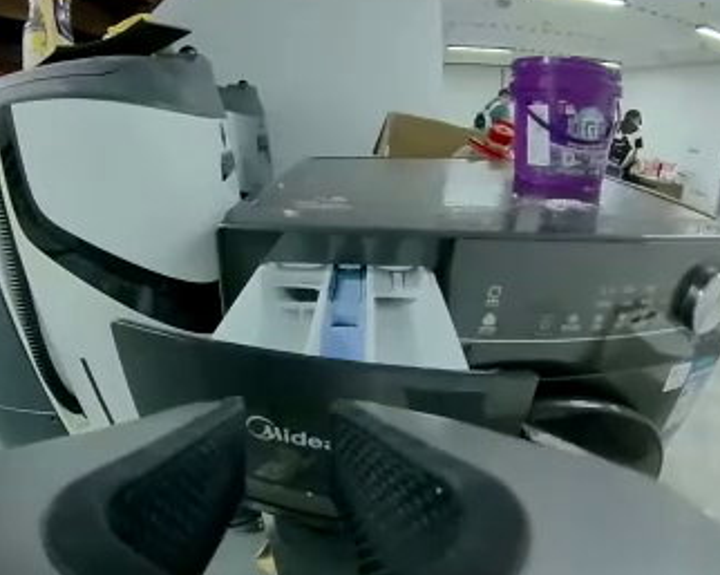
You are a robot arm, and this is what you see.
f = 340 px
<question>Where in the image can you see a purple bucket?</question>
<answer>[564, 128]</answer>
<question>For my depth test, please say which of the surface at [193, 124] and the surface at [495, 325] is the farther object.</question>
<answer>The surface at [193, 124]</answer>
